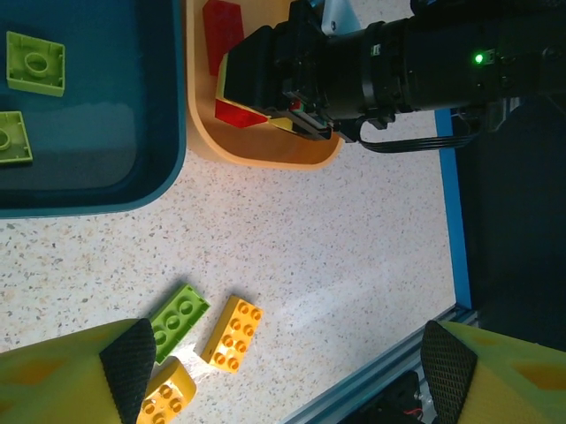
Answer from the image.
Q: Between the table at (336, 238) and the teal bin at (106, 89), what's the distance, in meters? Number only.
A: 0.290
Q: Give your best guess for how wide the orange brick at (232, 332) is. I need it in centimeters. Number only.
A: 3.8
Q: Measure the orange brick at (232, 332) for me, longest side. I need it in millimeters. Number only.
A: 63
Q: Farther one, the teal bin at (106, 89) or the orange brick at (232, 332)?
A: orange brick
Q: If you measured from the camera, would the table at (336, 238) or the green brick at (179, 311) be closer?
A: green brick
